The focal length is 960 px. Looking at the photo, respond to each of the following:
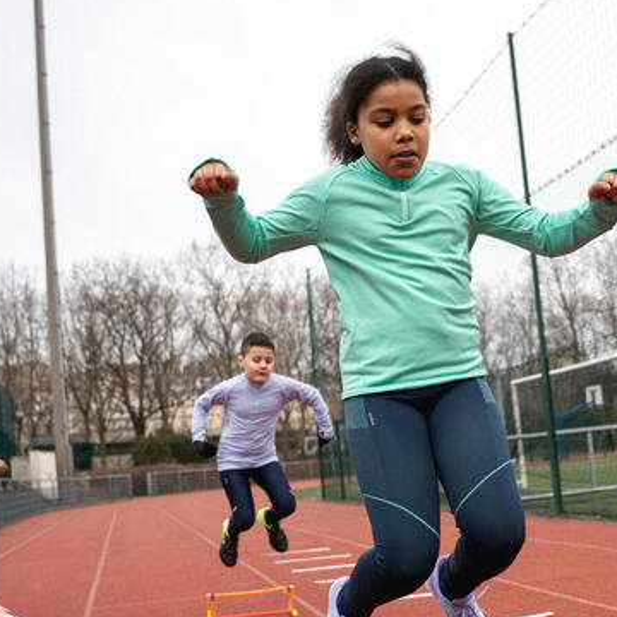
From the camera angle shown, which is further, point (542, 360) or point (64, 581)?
point (542, 360)

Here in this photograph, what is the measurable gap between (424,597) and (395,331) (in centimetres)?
502

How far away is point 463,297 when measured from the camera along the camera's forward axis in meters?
2.75

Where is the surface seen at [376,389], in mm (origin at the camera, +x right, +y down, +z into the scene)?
(190, 229, 2705)

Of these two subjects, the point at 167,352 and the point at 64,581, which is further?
the point at 167,352

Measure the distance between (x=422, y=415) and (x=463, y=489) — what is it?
0.25 meters

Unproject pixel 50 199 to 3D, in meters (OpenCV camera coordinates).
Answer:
(-7.20, -3.01, 28.97)

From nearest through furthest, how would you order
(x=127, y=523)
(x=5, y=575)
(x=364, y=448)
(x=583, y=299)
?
(x=364, y=448)
(x=5, y=575)
(x=583, y=299)
(x=127, y=523)

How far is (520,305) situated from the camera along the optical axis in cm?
1981

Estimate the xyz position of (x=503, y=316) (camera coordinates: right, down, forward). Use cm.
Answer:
(495, 18, 2426)

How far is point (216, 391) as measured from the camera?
707cm

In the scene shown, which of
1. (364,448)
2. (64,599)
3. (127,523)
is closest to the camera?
(364,448)

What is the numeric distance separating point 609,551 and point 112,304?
3995 centimetres

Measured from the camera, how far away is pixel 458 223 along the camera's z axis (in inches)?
112

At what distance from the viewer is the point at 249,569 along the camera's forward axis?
406 inches

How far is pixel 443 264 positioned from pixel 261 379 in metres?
4.21

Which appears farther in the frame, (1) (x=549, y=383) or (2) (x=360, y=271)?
(1) (x=549, y=383)

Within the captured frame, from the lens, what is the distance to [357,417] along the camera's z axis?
2.76 meters

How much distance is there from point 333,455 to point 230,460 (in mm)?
17507

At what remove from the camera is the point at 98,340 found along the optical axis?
47.8 m

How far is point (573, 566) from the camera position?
8.14m

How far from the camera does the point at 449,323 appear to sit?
2.70 m

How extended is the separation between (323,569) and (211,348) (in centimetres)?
3690
